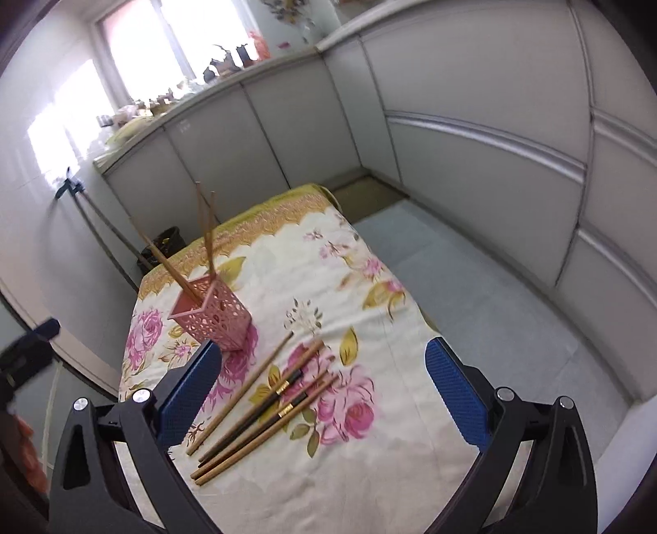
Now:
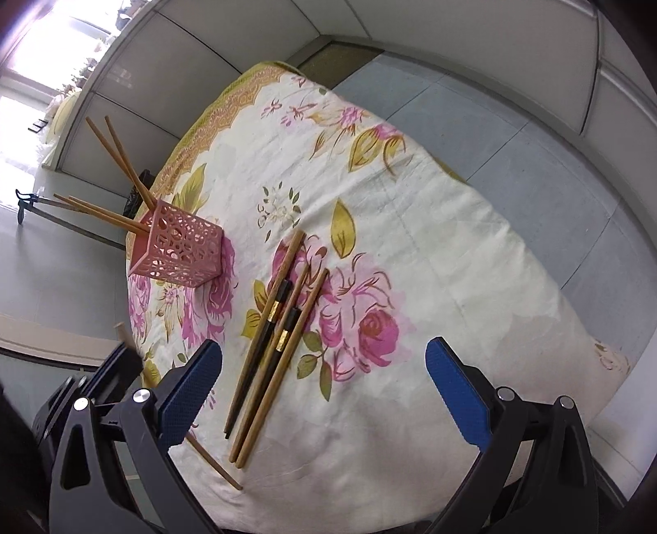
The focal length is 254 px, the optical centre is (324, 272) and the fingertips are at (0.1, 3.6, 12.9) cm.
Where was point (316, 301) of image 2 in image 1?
[321, 391]
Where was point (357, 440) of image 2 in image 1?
[329, 489]
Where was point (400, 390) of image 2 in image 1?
[367, 455]
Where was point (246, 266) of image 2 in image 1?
[266, 352]
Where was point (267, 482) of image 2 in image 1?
[234, 518]
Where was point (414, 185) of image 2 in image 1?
[404, 327]
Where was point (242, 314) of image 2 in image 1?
[254, 385]
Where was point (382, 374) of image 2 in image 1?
[356, 443]
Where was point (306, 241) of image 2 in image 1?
[321, 348]
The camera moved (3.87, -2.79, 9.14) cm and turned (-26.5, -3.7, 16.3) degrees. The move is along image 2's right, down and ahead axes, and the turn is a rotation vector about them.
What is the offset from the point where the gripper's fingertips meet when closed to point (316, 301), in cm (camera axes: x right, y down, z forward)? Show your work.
In image 1: (321, 391)
Lens distortion: too large to triangulate
Depth: about 20.9 cm
Right of the camera = (x - centre x) * depth / focal length = (316 - 324) * 20.9 / 254 = -0.7 cm
Down from the camera = (y - centre y) * depth / focal length = (301 - 272) * 20.9 / 254 = 2.4 cm
Offset = (right, down, depth) - fingertips = (-0.7, 2.4, 20.9) - (0.1, 3.6, 12.9) = (-0.8, -1.2, 8.0) cm
Between the fingers? no
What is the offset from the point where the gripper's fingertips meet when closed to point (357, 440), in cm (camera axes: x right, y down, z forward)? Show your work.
In image 1: (329, 489)
Lens distortion: too large to triangulate
Depth: about 15.9 cm
Right of the camera: about 2.5 cm
Down from the camera: about 12.7 cm
Offset = (right, down, depth) - fingertips = (2.5, 12.7, 15.9) - (0.1, 3.6, 12.9) = (2.4, 9.1, 3.0) cm
Between the fingers? no
